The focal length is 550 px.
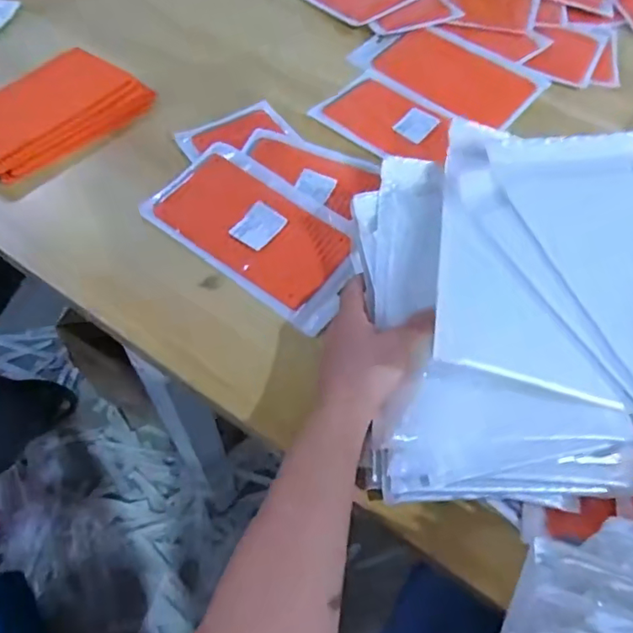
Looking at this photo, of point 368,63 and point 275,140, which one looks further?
point 368,63

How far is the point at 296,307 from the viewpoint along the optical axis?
0.52 metres

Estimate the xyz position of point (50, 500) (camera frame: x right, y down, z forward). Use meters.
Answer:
(-0.523, 0.361, 1.073)

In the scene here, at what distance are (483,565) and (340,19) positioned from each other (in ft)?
2.28

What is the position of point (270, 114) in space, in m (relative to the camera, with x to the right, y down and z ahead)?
(-0.055, -0.241, 0.650)

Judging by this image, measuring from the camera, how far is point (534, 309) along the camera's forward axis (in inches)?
15.56

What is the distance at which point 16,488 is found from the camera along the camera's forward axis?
1.06 metres

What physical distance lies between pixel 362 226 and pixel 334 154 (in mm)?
165

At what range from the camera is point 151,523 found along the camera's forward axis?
1063 millimetres

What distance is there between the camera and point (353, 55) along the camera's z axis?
0.73 metres

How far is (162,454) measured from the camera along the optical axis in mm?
1109

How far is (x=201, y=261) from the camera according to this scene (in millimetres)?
536

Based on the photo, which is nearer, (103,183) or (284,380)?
(284,380)

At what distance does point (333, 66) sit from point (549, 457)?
564mm

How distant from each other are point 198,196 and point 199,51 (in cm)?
26.5

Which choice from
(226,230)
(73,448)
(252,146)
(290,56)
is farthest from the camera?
(73,448)

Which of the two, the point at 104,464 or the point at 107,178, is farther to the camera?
the point at 104,464

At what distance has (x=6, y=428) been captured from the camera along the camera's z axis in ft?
3.56

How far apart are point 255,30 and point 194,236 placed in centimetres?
36.4

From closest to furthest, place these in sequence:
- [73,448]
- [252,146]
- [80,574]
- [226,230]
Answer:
[226,230] < [252,146] < [80,574] < [73,448]

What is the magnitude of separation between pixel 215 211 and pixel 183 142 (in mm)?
120

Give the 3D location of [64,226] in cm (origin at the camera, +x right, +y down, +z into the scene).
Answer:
(-24.8, -8.9, 53.7)

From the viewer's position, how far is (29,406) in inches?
44.03
